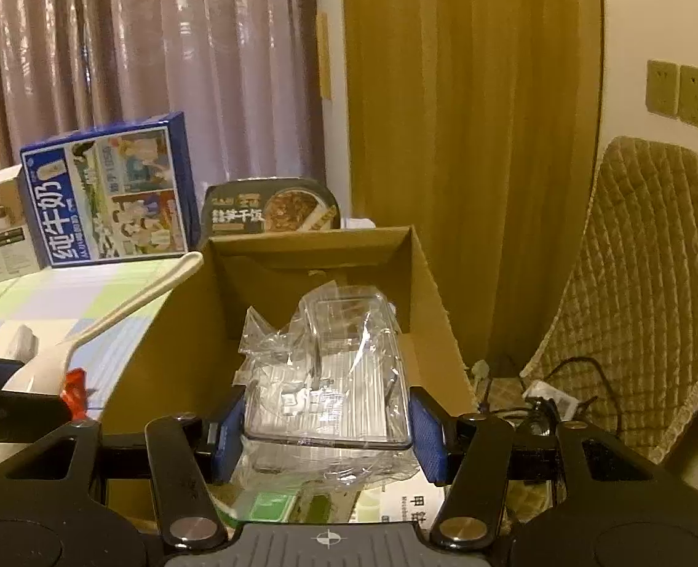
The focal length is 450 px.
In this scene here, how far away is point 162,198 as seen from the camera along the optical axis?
66.6cm

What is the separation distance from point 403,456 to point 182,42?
161.9 cm

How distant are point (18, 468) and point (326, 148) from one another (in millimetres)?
1541

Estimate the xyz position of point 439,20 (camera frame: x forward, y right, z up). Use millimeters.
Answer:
(675, 157, 441)

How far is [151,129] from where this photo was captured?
611 millimetres

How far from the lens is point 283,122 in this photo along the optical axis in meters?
1.491

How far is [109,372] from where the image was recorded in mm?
468

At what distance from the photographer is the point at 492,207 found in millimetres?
852

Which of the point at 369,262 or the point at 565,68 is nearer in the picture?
the point at 369,262

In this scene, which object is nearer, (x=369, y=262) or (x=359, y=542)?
(x=359, y=542)

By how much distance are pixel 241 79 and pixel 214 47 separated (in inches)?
6.07

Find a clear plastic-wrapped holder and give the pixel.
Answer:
(329,371)

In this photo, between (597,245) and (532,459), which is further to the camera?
(597,245)

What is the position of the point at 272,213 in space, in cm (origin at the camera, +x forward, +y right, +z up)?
(65.5, -11.0, 10.2)

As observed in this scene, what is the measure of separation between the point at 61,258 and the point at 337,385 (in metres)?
0.750

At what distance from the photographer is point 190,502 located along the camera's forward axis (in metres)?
0.062

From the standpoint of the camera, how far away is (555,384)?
2.843 feet

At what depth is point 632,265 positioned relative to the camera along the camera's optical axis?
2.132ft
